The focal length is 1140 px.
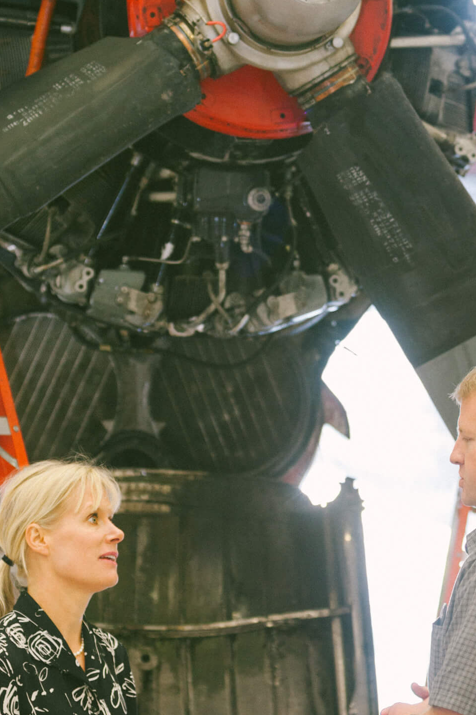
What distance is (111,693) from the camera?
2483mm

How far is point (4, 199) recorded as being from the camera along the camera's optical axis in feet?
10.2

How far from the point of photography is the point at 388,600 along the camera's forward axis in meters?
10.2

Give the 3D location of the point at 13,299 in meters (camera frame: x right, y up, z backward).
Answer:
(-0.90, 0.24, -4.61)

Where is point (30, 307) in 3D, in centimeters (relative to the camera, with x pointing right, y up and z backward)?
(-83, 20, -460)

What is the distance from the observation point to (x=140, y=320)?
13.7 feet

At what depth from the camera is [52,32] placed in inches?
162

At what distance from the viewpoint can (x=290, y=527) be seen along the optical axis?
4413 mm

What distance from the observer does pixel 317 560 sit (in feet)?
14.5

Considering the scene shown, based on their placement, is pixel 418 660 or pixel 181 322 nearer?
pixel 181 322

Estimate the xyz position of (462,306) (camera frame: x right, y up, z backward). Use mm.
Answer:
(691, 158, -3485)

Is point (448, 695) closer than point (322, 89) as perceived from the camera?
Yes

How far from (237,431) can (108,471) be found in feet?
2.02

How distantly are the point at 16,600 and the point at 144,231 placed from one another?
2062mm

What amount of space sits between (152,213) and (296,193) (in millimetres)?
550

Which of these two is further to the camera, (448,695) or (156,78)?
(156,78)

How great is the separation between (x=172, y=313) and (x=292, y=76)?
1.08 meters

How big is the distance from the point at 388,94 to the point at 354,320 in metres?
1.45

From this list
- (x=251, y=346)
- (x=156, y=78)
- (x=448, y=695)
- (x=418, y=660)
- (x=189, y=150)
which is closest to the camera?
(x=448, y=695)

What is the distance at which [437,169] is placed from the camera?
357cm

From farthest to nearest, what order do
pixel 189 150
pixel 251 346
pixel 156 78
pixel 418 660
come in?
pixel 418 660 → pixel 251 346 → pixel 189 150 → pixel 156 78

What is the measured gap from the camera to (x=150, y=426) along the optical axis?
15.1ft

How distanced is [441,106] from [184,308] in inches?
50.8
